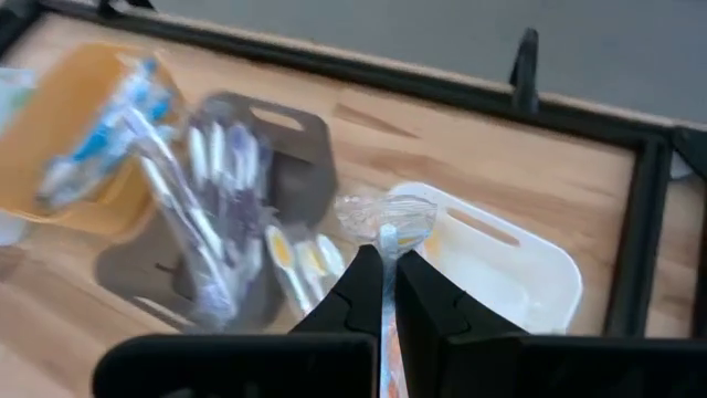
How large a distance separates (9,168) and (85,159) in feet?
0.26

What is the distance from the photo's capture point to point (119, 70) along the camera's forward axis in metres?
0.42

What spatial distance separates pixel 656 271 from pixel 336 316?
339 mm

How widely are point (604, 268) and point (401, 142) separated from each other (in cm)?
21.5

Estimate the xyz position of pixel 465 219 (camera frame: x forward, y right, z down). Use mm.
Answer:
(328, 102, 17)

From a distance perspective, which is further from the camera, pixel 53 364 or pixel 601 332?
pixel 53 364

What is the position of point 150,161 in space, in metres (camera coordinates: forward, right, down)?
(0.331, -0.189, -0.036)

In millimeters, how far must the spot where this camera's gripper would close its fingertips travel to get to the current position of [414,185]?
253

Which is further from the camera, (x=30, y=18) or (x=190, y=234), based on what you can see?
(x=30, y=18)

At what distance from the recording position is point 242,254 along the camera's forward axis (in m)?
0.30

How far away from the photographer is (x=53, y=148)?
40.5 centimetres

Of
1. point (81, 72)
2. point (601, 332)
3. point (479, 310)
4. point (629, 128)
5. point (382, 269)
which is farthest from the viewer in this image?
point (81, 72)

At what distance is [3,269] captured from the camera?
0.40m

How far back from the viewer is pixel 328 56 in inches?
16.73

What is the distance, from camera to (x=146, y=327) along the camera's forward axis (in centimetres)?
34.2

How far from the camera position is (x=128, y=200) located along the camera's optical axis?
1.216ft

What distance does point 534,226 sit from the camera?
321mm

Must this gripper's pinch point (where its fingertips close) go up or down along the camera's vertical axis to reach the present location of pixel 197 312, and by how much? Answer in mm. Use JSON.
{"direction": "down", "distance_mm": 69}

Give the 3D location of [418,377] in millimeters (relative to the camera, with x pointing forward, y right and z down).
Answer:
(74, 13, 37)

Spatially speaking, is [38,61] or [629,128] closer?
[629,128]

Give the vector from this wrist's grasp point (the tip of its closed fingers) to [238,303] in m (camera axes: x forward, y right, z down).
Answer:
(0.166, -0.100, 0.061)

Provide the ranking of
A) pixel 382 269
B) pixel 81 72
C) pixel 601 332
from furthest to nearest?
pixel 81 72
pixel 601 332
pixel 382 269

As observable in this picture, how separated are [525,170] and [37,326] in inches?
20.23

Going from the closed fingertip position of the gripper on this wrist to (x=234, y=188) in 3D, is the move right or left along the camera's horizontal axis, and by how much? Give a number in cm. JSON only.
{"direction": "left", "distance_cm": 11.8}

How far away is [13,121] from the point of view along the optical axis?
37.1 centimetres

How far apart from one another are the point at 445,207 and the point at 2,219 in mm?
470

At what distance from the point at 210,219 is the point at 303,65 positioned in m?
0.23
